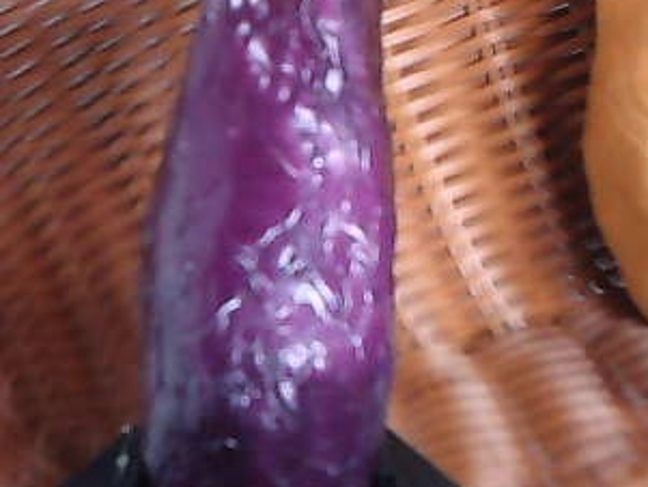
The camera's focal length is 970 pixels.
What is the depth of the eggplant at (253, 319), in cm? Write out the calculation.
Real size ≈ 2.6 cm
Edge pixels: (145, 319), (392, 319)
Size in the image = 392 - 145 = 247 px
Depth = focal length × real size / size in the image = 970 × 2.6 / 247 = 10.2 cm
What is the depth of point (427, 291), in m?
0.24
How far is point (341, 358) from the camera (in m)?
0.10
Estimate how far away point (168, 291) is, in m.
0.10
